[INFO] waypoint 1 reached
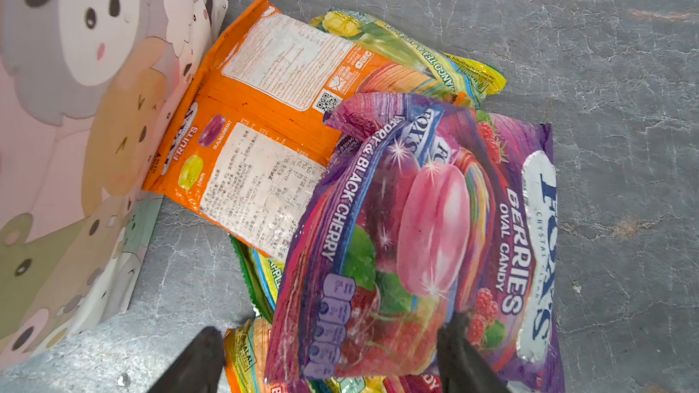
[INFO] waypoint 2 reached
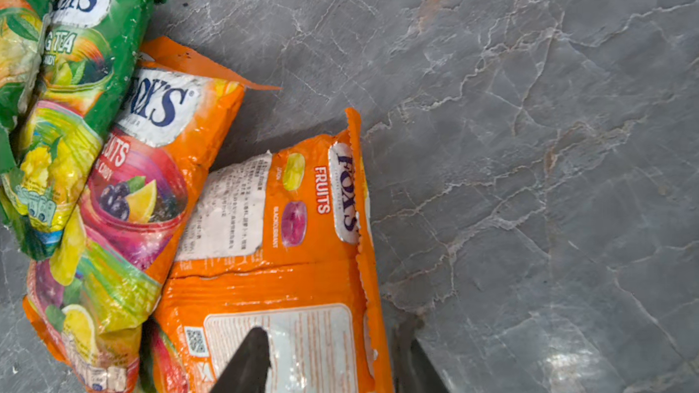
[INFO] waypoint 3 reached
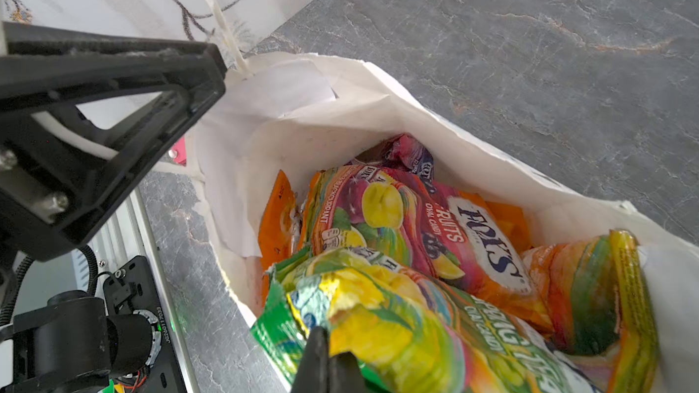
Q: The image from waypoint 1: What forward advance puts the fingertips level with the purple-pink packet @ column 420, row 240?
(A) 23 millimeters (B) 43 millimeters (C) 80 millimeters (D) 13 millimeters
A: (B) 43 millimeters
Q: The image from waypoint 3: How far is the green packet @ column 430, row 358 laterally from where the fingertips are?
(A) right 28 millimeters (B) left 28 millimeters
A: (A) right 28 millimeters
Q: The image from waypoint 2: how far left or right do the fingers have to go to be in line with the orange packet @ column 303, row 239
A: Left 8 millimeters
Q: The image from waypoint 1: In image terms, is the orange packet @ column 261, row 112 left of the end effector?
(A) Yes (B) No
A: (A) Yes
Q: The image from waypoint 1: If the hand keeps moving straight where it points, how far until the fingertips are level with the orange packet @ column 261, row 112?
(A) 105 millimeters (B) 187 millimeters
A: (A) 105 millimeters
